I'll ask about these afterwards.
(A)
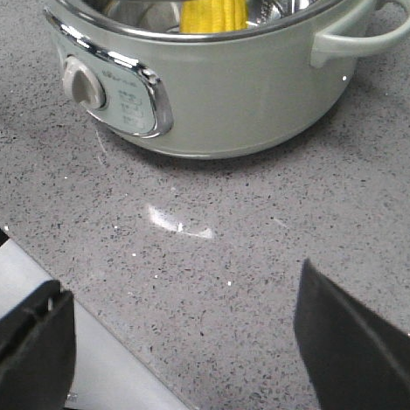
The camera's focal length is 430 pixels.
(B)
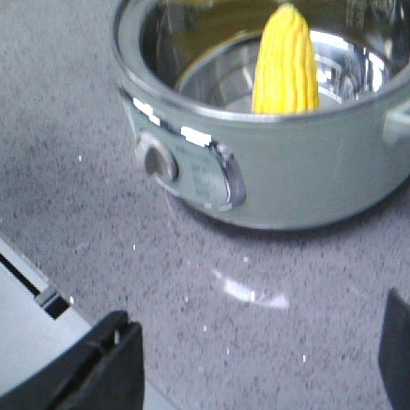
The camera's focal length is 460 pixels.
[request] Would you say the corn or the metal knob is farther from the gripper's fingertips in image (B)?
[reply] the corn
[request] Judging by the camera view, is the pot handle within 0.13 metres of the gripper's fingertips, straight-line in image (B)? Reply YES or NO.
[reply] NO
